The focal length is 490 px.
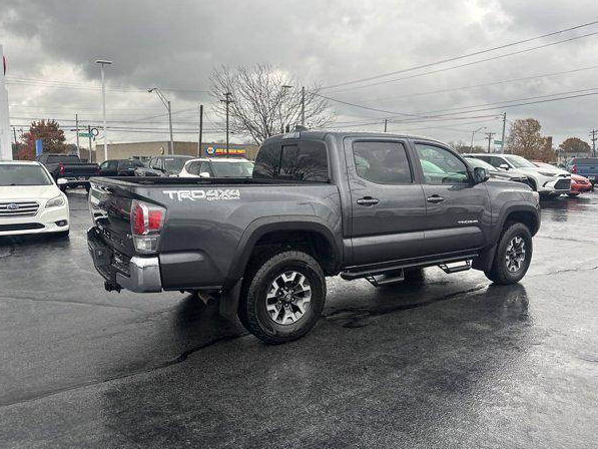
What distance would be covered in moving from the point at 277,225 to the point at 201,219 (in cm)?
69

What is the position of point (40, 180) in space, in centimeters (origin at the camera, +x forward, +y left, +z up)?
(999, 531, 90)

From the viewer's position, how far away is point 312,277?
14.8ft

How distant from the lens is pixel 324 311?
5368mm

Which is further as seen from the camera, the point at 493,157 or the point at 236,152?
the point at 236,152

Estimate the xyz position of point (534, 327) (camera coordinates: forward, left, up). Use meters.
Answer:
(4.86, -2.34, -1.02)

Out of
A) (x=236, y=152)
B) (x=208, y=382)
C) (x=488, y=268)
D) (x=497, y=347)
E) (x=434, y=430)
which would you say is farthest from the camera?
(x=236, y=152)

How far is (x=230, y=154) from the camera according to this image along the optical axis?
64.8 metres

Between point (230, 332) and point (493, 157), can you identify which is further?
point (493, 157)

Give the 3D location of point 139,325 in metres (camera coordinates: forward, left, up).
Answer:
(4.83, 1.58, -1.00)

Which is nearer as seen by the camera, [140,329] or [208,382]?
[208,382]

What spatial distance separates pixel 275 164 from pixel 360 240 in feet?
4.74

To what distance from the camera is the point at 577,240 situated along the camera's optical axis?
10352mm

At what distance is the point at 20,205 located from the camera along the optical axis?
886 cm

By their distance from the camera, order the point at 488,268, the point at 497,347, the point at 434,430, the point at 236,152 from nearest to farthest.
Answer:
the point at 434,430
the point at 497,347
the point at 488,268
the point at 236,152

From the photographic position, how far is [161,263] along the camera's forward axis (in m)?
3.81

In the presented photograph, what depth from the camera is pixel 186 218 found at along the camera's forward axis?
3.83 m

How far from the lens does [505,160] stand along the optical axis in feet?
62.7

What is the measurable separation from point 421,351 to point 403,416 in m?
1.17

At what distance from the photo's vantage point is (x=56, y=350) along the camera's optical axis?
13.8 feet

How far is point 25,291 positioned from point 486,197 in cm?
582

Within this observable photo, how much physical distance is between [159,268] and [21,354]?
4.85 feet

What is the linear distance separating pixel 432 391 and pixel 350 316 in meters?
1.79
